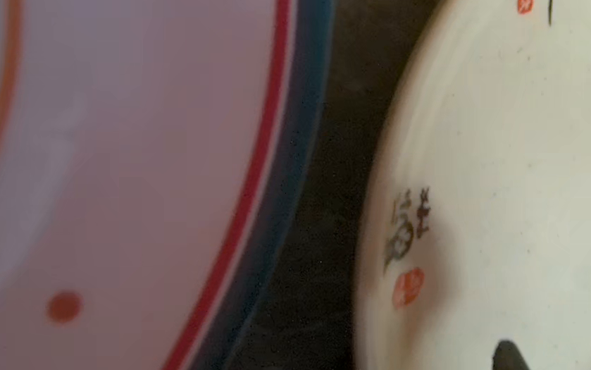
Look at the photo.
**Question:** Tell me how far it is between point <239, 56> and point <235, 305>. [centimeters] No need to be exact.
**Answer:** 3

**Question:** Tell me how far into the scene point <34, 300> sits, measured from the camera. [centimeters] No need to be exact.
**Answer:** 7

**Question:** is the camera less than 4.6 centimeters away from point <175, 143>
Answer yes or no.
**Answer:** no

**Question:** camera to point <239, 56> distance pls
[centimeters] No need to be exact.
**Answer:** 7

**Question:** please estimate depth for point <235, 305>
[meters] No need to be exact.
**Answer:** 0.07

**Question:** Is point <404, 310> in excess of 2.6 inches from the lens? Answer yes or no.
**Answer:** yes

